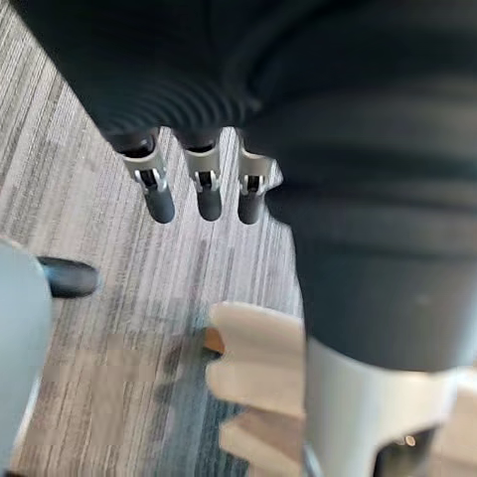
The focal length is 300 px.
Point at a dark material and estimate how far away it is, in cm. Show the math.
Position in the image: (72, 278)
Opposite edges: (68, 260), (68, 297)
Size in pixels = 297 − 260 = 37 px
Actual size ≈ 6.3 cm
Depth = focal length × actual size / size in pixels = 300 × 6.3 / 37 = 51.1 cm
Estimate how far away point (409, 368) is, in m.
0.07
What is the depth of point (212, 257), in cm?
67.7
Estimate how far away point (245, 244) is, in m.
0.72
